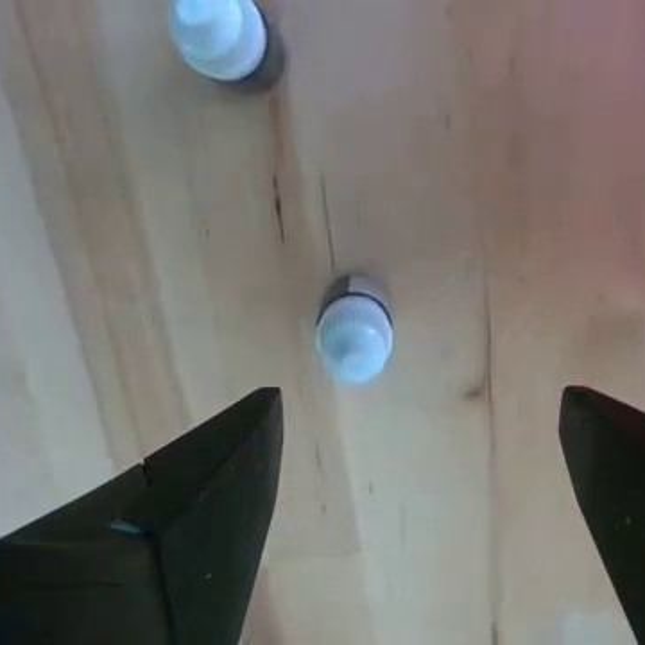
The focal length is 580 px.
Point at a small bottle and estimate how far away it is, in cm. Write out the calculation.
Location: (353, 325)
Edge pixels: (316, 328), (391, 328)
Size in pixels = 391 - 316 = 75 px
Actual size ≈ 1.7 cm
Depth = focal length · actual size / size in pixels = 580 · 1.7 / 75 = 13.1 cm
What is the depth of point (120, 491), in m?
0.066
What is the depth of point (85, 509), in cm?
6.2
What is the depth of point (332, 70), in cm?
14.6
